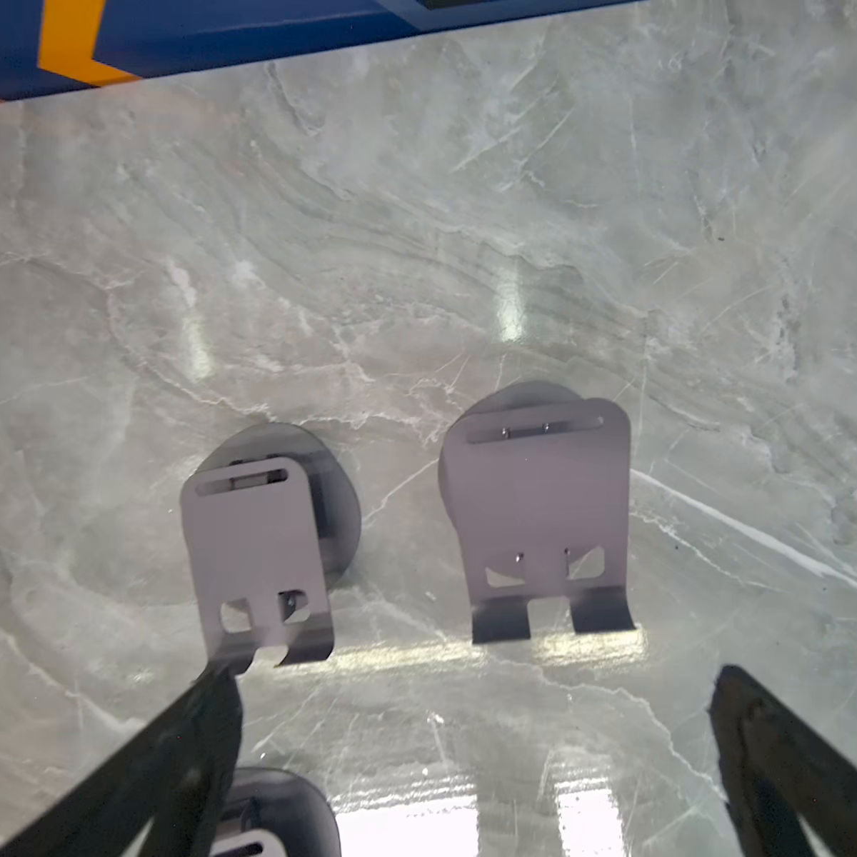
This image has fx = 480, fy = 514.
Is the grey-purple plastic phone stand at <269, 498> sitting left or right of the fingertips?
Left.
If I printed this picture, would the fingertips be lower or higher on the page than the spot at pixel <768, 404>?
Lower.
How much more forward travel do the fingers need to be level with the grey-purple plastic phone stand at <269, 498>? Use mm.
114 mm.
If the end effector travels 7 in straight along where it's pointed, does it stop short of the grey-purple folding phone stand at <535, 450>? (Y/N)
N.
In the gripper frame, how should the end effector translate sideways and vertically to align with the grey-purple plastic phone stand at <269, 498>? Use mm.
Left by 94 mm, down by 38 mm.
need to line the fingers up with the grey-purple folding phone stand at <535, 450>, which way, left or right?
Right.
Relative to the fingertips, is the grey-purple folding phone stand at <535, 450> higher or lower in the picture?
Higher.
